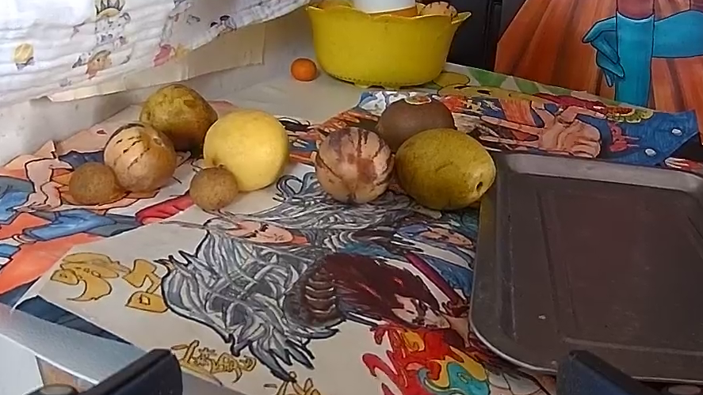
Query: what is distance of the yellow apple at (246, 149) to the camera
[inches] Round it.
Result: 15in
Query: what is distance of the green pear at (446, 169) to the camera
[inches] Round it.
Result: 14in
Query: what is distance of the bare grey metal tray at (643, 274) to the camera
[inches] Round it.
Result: 13in
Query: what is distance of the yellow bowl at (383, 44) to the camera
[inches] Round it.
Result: 27in
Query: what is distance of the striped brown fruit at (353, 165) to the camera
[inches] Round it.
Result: 14in
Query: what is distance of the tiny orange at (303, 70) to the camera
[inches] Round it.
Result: 29in
